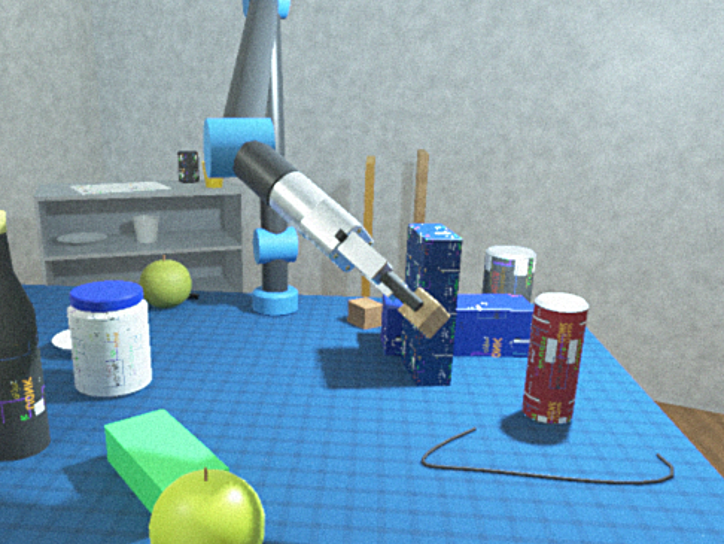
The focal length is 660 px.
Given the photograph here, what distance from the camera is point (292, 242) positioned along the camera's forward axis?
1014 mm

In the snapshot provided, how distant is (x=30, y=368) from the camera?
590 millimetres

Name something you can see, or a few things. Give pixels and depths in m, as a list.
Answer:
- block (364, 313): 0.979 m

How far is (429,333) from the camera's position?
53.1 cm

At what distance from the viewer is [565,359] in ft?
2.271

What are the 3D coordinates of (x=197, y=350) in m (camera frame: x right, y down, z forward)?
(-0.223, 0.107, 0.879)

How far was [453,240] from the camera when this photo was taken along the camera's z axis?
75.5 cm

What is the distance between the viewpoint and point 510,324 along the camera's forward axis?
34.97 inches

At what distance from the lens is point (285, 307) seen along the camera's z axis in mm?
1027

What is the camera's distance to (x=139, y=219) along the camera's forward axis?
221.8cm

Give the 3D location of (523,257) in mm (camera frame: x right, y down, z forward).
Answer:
(238, -21, 1000)
